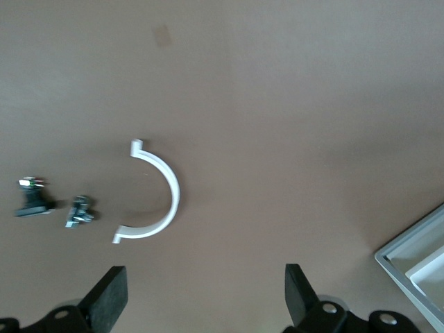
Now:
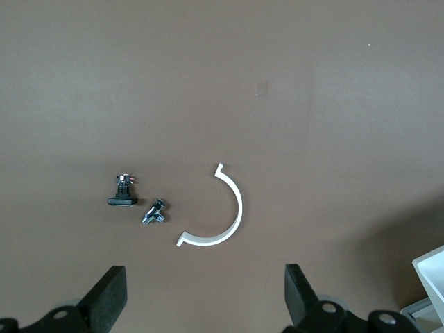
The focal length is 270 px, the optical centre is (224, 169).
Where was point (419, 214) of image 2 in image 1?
[379, 149]
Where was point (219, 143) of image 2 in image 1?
[129, 115]
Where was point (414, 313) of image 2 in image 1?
[389, 255]
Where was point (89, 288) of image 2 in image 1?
[34, 309]
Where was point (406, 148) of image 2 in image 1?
[353, 74]
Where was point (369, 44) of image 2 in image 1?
out of view
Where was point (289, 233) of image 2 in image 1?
[239, 201]
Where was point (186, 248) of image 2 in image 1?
[127, 243]
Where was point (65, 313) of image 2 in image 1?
on the gripper
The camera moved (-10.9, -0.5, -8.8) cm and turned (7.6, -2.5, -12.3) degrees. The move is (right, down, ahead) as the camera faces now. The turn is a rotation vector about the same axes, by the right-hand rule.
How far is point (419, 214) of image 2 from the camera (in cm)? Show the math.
In image 1: (379, 149)
Lens distortion: small
With the camera's turn undone = (379, 149) rotated by (-7.6, 2.5, 12.3) degrees = (393, 220)
Parallax in x = 393 − 419 = -26 px
Pixels from centre = 393 − 224 = 169 px
Depth = (focal length × move right − pixels from centre × move ahead) / parallax = (270 × (-10.9) − 169 × (-8.8)) / (-26) = (-2943 − (-1487.2)) / (-26) = -1455.8 / (-26) = 56.0 cm
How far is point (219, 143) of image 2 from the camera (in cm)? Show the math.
In image 1: (129, 115)
Lens distortion: small
With the camera's turn undone = (129, 115) rotated by (-7.6, 2.5, 12.3) degrees = (153, 135)
Parallax in x = 153 − 219 = -66 px
Pixels from centre = 153 − 224 = -71 px
Depth = (focal length × move right − pixels from centre × move ahead) / parallax = (270 × (-10.9) − (-71) × (-8.8)) / (-66) = (-2943 − 624.8) / (-66) = -3567.8 / (-66) = 54.1 cm
